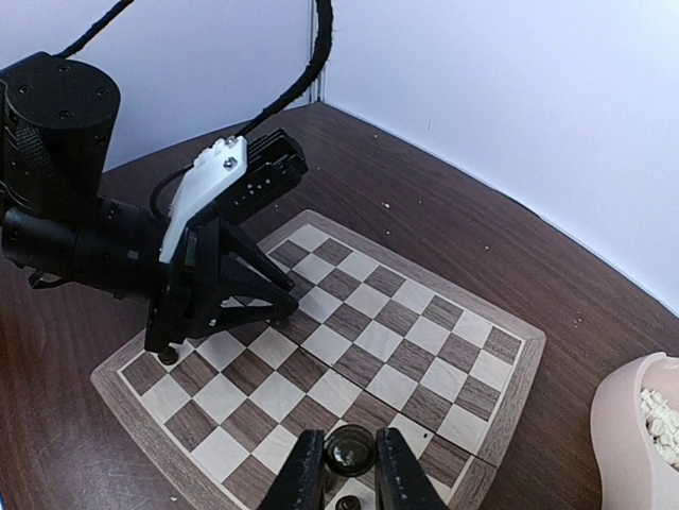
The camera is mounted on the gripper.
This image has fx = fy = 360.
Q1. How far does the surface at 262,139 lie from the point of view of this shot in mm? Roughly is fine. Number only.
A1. 170

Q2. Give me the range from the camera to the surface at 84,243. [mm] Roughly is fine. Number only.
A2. 162

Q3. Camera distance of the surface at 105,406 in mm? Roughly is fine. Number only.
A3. 237

